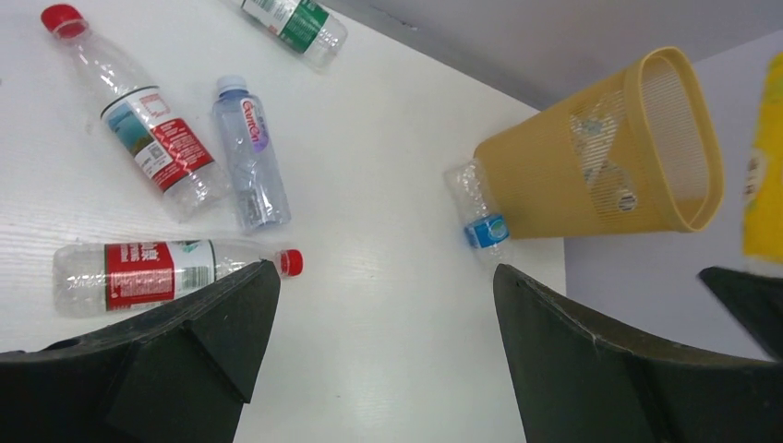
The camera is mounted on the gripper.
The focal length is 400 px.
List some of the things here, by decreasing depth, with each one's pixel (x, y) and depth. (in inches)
- clear plastic bottle: [485, 229], 25.8 in
- clear plastic bottle: [311, 31], 20.1 in
- yellow mesh trash bin: [636, 149], 19.6 in
- clear plastic bottle: [260, 197], 17.8 in
- clear plastic bottle: [165, 149], 15.2 in
- clear plastic bottle: [90, 280], 13.3 in

